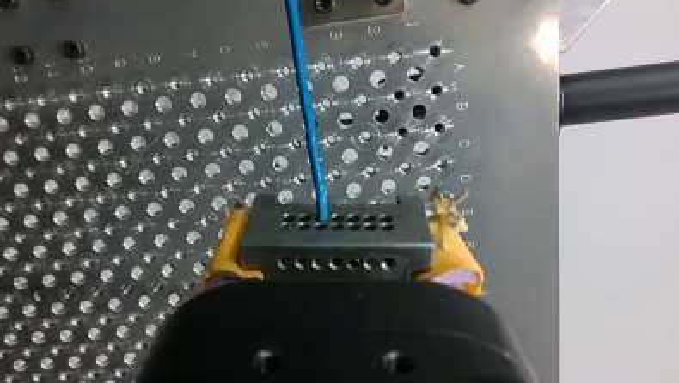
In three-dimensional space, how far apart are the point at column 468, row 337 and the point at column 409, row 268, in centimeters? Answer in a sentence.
The distance separating the point at column 468, row 337 and the point at column 409, row 268 is roughly 3.8 cm.
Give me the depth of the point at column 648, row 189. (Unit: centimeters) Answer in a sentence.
In this image, the depth of the point at column 648, row 189 is roughly 31.9 cm.
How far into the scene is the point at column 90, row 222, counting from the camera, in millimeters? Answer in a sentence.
The range from the camera to the point at column 90, row 222 is 315 mm.
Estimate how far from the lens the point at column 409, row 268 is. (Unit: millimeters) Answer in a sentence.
Looking through the camera, the point at column 409, row 268 is about 114 mm away.
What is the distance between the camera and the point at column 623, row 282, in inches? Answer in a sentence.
Seen from the camera, the point at column 623, row 282 lies at a depth of 13.2 in.
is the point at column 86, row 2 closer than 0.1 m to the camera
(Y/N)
N
